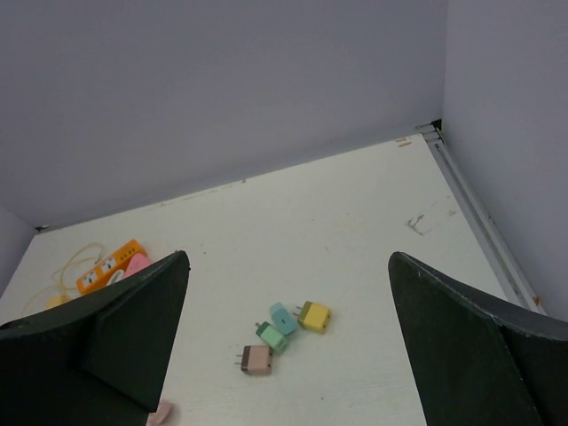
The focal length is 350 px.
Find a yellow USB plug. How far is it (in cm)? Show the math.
Location: (314, 315)
Edge pixels: (300, 312), (327, 321)
Span in pixels = √((327 − 300)² + (321 − 312)²) = 28 px
Real span ≈ 4.7 cm
Distance = focal length × real span / span in pixels = 350 × 4.7 / 28 = 58.8 cm
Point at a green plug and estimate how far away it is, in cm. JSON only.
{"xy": [271, 336], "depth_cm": 56.1}
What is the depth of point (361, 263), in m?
0.647
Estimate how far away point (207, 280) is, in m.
0.719
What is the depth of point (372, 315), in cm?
57.9
